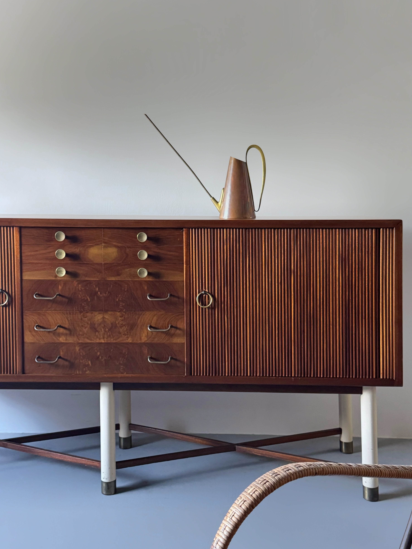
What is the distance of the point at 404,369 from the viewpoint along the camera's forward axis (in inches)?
86.4

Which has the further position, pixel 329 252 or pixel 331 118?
pixel 331 118

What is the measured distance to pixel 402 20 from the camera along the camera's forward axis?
2111 millimetres

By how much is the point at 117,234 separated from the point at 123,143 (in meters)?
0.75

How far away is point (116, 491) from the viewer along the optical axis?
173 centimetres

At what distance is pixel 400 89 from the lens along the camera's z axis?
2138 millimetres

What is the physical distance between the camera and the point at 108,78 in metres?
2.24

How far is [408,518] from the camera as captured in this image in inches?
60.0

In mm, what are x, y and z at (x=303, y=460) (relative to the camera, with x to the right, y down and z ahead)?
(349, 669, 1719)

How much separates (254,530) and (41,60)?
2.14 meters

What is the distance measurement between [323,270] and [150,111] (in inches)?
45.5

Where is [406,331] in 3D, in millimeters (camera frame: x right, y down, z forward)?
(918, 259, 2193)

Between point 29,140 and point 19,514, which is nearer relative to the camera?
point 19,514

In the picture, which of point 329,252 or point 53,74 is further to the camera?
point 53,74

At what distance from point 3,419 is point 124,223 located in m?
1.29

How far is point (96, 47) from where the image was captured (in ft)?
7.31

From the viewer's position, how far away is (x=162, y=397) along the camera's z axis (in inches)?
90.7

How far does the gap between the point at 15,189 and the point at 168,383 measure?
1.23 metres

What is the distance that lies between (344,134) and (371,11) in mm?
534

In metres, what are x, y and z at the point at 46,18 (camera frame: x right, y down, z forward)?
(-0.73, -1.17, 2.22)

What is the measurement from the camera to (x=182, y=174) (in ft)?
7.34
